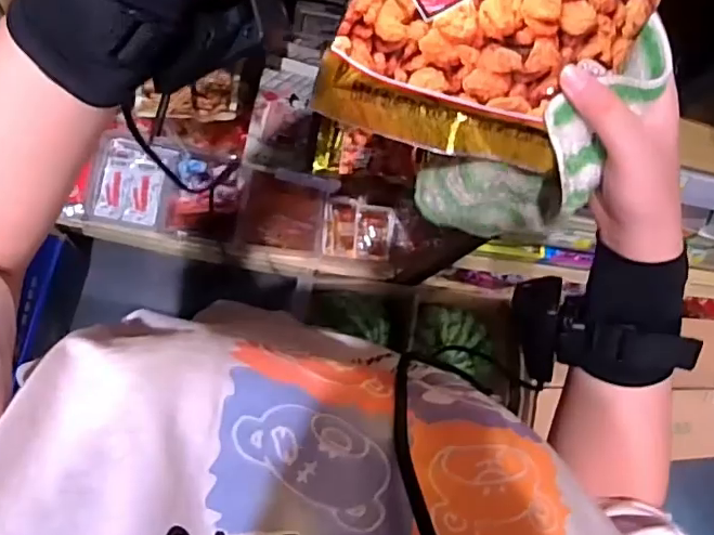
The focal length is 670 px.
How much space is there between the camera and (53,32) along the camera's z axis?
0.226 m

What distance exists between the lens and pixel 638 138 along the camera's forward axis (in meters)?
0.317

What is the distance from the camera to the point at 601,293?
1.308 feet

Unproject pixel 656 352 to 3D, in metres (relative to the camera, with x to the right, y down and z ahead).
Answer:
(0.183, 0.057, 0.382)

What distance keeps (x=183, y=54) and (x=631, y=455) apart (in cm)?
36.0

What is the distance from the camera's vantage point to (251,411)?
0.267 metres

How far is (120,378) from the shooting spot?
26.2 cm

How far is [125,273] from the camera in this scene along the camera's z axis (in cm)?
139.4

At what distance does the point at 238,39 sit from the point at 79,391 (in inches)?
6.45

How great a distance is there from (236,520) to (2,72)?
196 millimetres

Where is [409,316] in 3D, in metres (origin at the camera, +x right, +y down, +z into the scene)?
(0.107, 0.102, 1.377)

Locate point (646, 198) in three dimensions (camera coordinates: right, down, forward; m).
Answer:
(0.155, -0.033, 0.333)

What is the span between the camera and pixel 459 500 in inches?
10.38

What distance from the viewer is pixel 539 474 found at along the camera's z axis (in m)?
0.288

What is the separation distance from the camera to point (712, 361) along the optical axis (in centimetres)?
141.8
